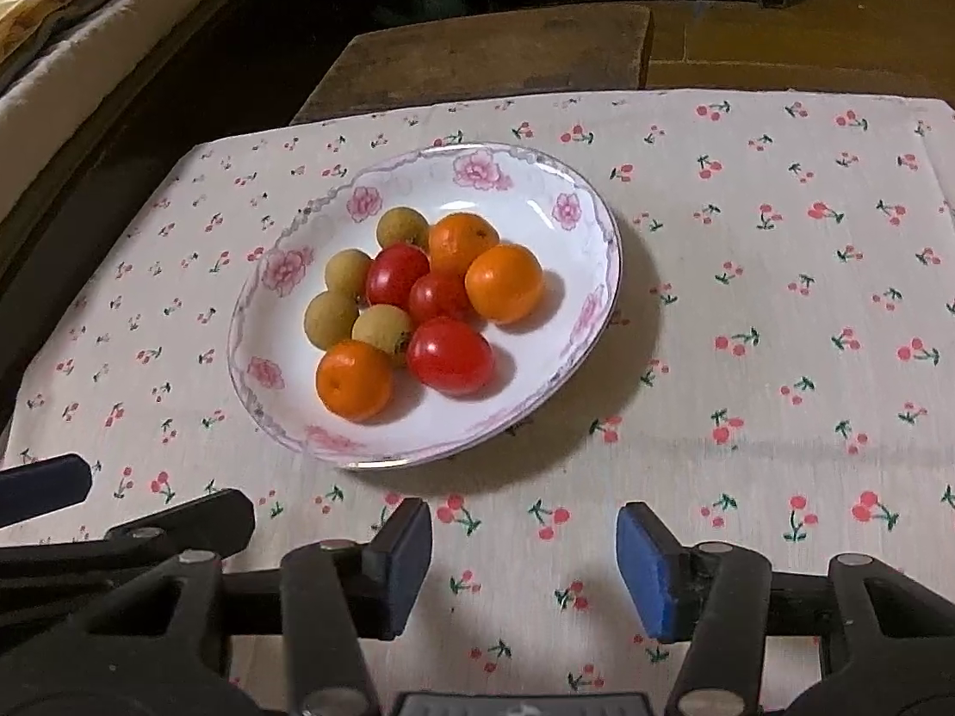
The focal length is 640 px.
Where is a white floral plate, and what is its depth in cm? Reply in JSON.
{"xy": [532, 197], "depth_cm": 32.0}
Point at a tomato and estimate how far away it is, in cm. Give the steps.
Position in the image: (446, 353)
Opposite edges: (411, 339), (492, 375)
Apparent size = sqrt((492 - 411)**2 + (375 - 339)**2) = 89 px
Real size ~ 3.7 cm
Distance = focal length * real size / apparent size = 640 * 3.7 / 89 = 26.6 cm
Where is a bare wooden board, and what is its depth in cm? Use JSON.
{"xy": [561, 46], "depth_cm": 45.6}
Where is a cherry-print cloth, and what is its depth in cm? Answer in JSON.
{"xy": [828, 361], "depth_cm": 25.2}
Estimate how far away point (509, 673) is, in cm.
21.7
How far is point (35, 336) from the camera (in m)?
0.369
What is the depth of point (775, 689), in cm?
18.3
